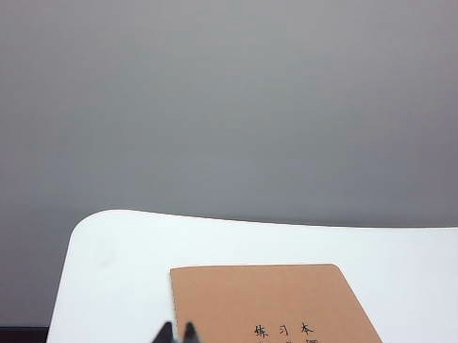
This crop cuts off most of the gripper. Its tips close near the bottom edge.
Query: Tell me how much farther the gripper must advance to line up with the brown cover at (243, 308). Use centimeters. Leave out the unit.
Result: 21.8
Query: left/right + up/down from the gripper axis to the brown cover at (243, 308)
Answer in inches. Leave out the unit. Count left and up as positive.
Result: (-1.2, -8.9)
